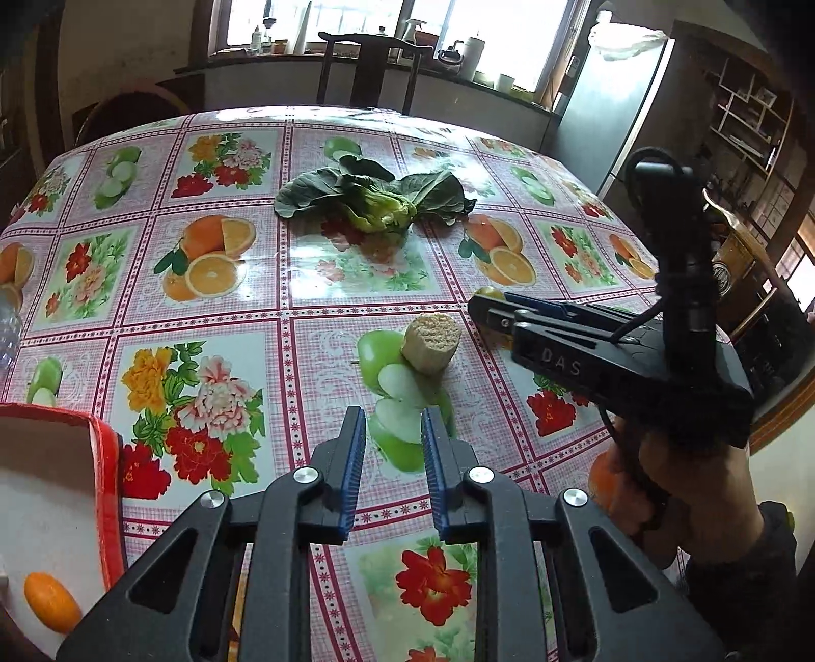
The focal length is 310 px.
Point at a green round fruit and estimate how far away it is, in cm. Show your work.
Pixel: (377, 348)
Opposite edges: (359, 364), (404, 360)
Size in the image = √((404 − 359)² + (364 − 360)²) = 45 px
Actual size ≈ 2.7 cm
Depth = focal length × actual size / size in the image = 310 × 2.7 / 45 = 18.6 cm
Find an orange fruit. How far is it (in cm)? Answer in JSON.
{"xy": [508, 263], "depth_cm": 26.9}
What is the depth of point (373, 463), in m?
0.145
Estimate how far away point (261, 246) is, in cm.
21.7
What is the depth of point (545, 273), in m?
0.276
